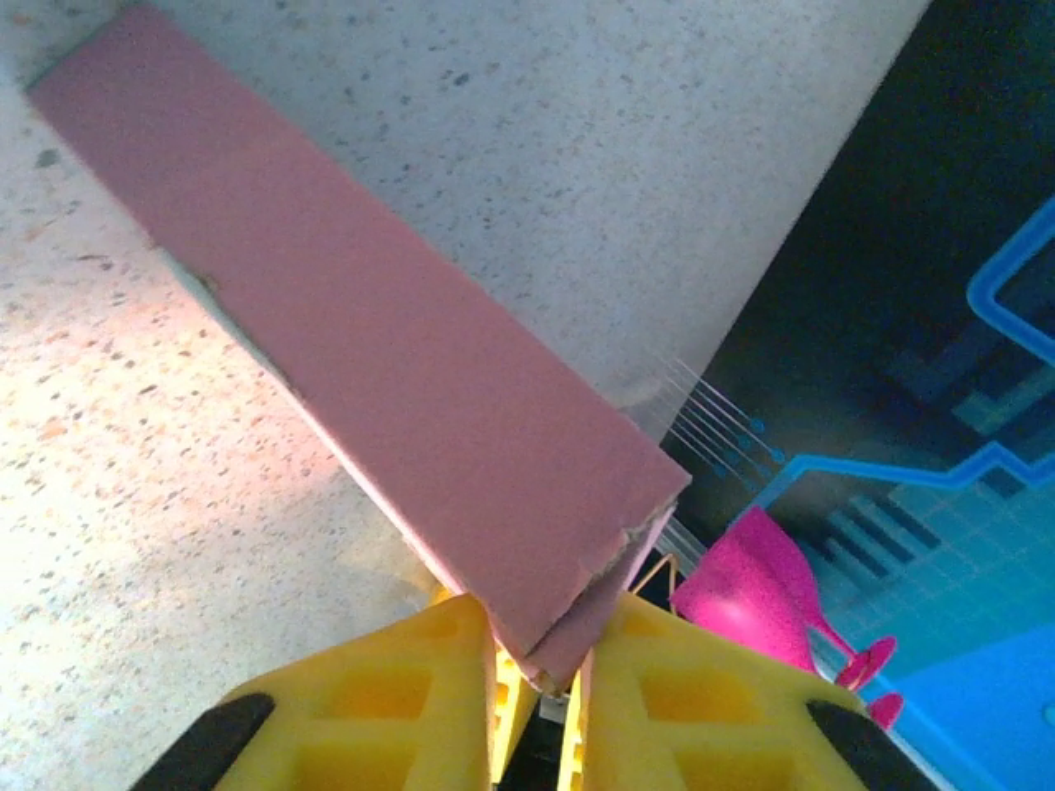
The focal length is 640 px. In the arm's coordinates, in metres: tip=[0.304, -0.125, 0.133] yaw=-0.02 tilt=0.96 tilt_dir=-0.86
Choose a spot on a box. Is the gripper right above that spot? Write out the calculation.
Box: at (379, 363)
Where the gripper would land: (124, 167)
Offset right in the picture ≈ 0.008 m
Offset up in the picture ≈ 0.021 m, ignoring height (the point only appears below the landing spot because of the viewpoint)
Picture right, in the arm's axes = (cos(yaw), sin(yaw)) = (cos(-0.02), sin(-0.02)) = (1.000, -0.020)
Picture up, in the arm's axes = (-sin(yaw), cos(yaw)) = (0.020, 1.000)
Move = offset right · picture right + offset up · picture up = 0.008 · (1.000, -0.020) + 0.021 · (0.020, 1.000) = (0.008, 0.021) m
New position = tip + move = (0.304, -0.125) + (0.008, 0.021) = (0.312, -0.104) m
Distance to move = √(0.008² + 0.021²) = 0.022 m
Lined up (within 0.02 m)? 0.022 ≥ 0.02, so no
